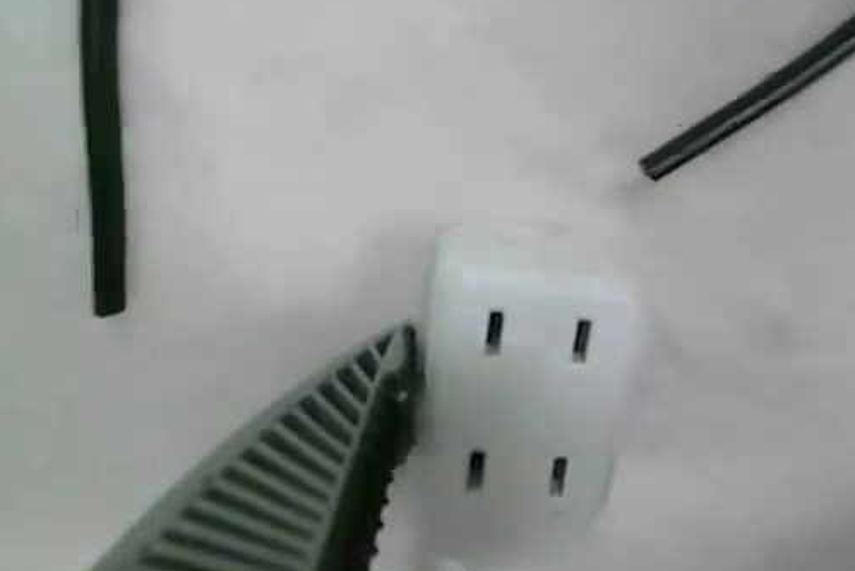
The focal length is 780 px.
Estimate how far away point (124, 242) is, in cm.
11.8
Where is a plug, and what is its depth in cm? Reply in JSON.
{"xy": [537, 328], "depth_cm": 11.0}
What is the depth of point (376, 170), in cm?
11.0
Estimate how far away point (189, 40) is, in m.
0.102
